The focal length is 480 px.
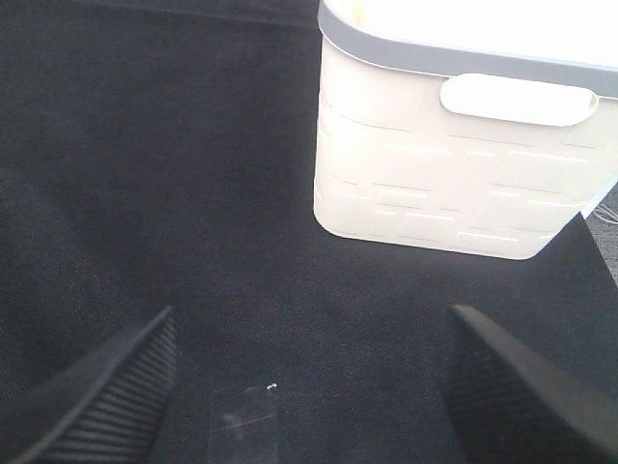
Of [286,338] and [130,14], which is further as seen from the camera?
[130,14]

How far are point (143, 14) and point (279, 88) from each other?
21.9 cm

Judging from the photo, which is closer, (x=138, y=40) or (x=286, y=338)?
(x=286, y=338)

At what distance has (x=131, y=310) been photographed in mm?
371

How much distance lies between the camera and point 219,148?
1.616ft

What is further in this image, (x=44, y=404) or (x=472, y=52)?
(x=472, y=52)

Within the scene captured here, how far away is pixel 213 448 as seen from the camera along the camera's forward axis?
0.318 meters

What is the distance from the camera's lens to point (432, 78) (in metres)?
0.286

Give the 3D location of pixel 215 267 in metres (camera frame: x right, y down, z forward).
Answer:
(-0.078, 0.043, 0.404)

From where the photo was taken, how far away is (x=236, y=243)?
1.383ft

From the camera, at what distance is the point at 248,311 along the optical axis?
38.2cm

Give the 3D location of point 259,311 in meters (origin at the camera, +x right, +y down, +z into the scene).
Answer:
(-0.040, 0.076, 0.383)

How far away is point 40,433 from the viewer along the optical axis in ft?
0.216

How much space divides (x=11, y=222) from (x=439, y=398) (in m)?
0.371

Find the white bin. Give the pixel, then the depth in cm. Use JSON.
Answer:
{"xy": [463, 155], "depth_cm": 33.6}

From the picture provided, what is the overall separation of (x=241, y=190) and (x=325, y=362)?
18.2 centimetres

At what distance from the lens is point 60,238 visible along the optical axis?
405mm

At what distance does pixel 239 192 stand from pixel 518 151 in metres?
0.245
